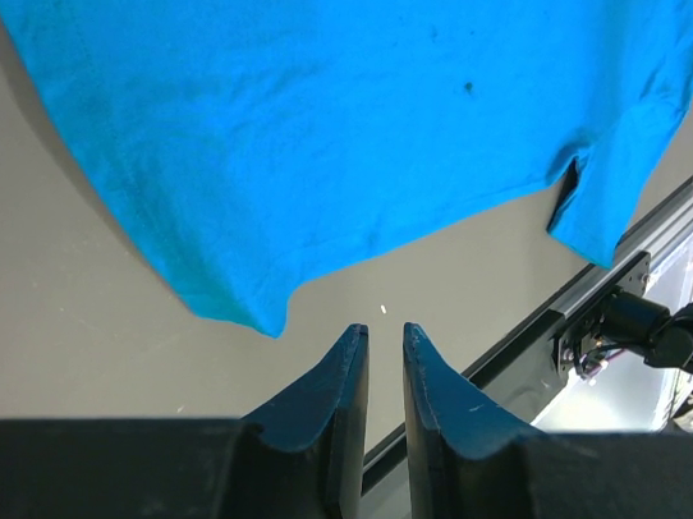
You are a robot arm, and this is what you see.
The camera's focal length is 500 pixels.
fingertip distance (the blue cloth at <276, 123>) (m) = 0.14
